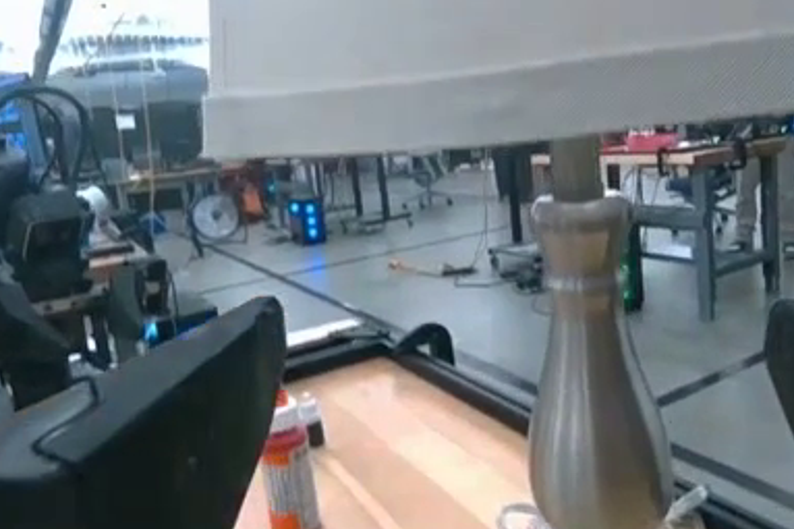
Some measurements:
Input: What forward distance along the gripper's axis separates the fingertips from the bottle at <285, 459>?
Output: 28.6 centimetres.
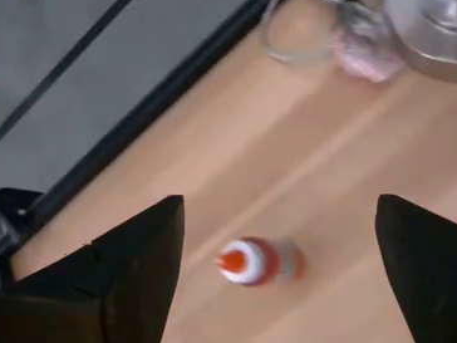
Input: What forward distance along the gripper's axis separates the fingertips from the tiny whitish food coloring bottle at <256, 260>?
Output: 12.1 centimetres.
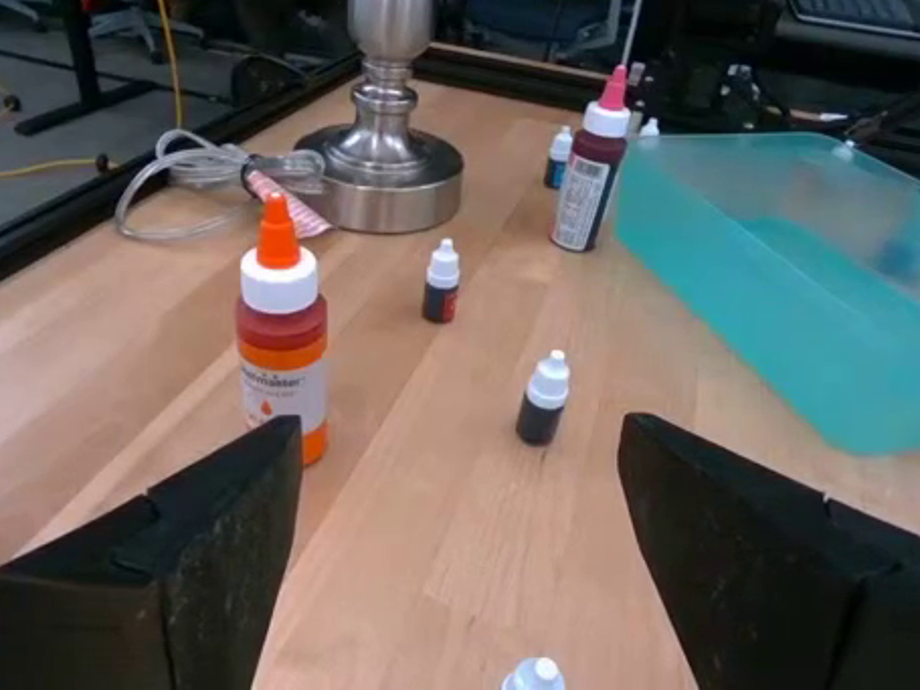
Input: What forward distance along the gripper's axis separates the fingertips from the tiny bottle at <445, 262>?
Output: 25.3 centimetres.
